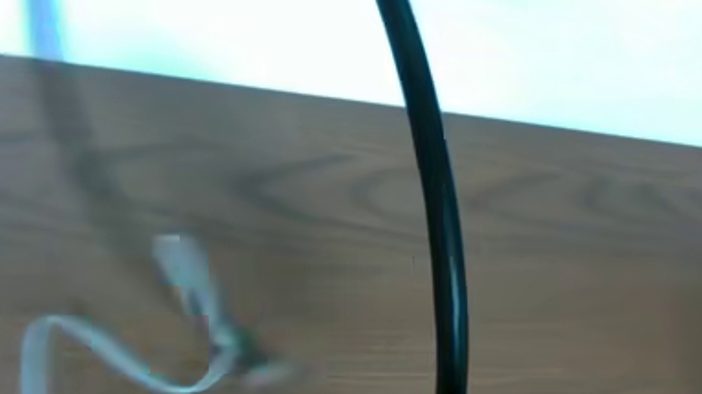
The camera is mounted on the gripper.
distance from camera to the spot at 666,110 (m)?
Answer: 0.622 m, roughly.
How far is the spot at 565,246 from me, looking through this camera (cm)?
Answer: About 54.2 cm from the camera.
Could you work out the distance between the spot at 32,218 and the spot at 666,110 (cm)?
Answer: It comes to 60.2 cm.
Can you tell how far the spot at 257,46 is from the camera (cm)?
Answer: Around 51.7 cm.
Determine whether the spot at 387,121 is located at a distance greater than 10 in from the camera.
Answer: Yes
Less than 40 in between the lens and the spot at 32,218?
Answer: Yes
